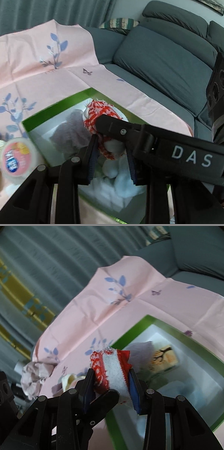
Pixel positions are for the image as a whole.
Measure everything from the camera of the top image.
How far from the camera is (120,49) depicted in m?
0.711

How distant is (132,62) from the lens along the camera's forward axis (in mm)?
667

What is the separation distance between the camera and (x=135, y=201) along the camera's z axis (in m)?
0.177

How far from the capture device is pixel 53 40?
401 millimetres

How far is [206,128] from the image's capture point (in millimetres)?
557

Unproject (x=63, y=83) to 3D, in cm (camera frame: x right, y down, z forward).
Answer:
(-18.4, -10.7, 40.2)

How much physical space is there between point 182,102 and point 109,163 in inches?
23.73

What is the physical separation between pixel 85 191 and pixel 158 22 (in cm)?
103.6

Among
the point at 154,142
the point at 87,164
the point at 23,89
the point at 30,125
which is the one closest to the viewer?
the point at 154,142

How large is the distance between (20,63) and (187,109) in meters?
0.906

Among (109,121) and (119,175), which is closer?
(109,121)

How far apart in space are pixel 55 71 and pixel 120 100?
1.051 feet

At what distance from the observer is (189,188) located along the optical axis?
44mm

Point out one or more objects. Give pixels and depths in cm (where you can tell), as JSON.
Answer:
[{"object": "grey sofa", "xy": [160, 61], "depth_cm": 59.7}, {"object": "green-rimmed white box", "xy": [68, 100], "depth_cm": 25.6}, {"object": "red-and-white patterned cloth", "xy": [100, 112], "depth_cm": 12.2}, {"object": "round pink-lidded tub", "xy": [17, 158]}, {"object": "pink floral sheet", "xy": [19, 70], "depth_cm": 35.3}]

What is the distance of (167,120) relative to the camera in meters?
0.431

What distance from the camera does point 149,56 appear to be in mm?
620

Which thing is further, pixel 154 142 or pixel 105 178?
pixel 105 178

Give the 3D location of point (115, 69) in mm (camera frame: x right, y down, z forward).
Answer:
(21, -264, 684)
